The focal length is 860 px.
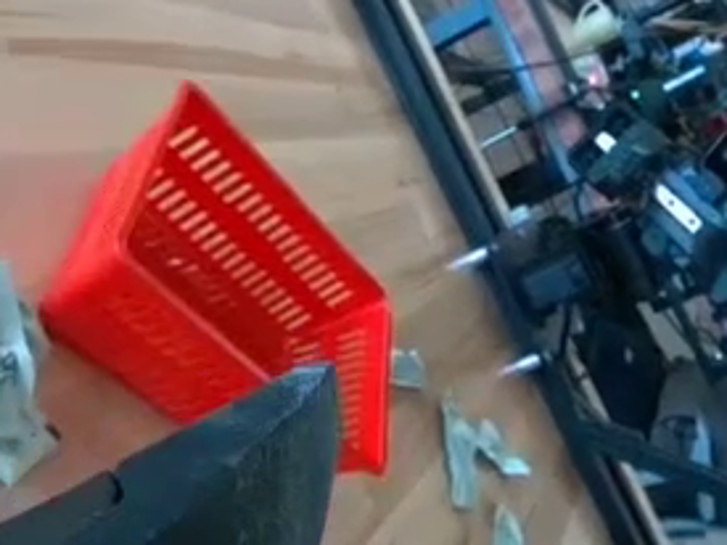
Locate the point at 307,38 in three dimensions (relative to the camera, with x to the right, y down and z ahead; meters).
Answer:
(-0.038, -0.175, 0.660)

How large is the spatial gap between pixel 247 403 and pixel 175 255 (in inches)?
12.73

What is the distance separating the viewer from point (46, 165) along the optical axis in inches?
14.59

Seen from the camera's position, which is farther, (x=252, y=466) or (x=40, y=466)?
(x=40, y=466)

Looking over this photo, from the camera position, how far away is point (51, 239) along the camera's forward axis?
354 millimetres

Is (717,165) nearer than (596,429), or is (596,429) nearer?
(717,165)

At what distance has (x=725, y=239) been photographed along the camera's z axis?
546 mm

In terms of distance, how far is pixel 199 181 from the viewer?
0.398 m

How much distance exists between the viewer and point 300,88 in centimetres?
60.9

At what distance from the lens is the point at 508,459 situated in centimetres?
63.4

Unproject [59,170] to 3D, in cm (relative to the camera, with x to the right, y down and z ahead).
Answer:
(-11.9, -4.1, 37.5)

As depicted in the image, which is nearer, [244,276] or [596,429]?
[244,276]

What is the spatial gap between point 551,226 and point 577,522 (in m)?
0.270

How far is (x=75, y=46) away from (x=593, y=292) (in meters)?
0.488

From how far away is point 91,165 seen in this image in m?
0.391

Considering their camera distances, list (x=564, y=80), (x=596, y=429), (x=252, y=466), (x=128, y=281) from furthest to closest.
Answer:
(x=564, y=80) → (x=596, y=429) → (x=128, y=281) → (x=252, y=466)

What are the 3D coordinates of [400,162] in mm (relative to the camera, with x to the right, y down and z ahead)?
(33, -91, 719)

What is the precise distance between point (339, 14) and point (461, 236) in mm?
216

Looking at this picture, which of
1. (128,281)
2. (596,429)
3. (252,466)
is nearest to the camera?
(252,466)

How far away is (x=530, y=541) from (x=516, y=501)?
1.18 inches

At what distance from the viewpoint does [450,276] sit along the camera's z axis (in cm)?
70.2

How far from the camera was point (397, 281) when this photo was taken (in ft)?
2.004

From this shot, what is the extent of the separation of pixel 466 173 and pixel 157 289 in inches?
20.74
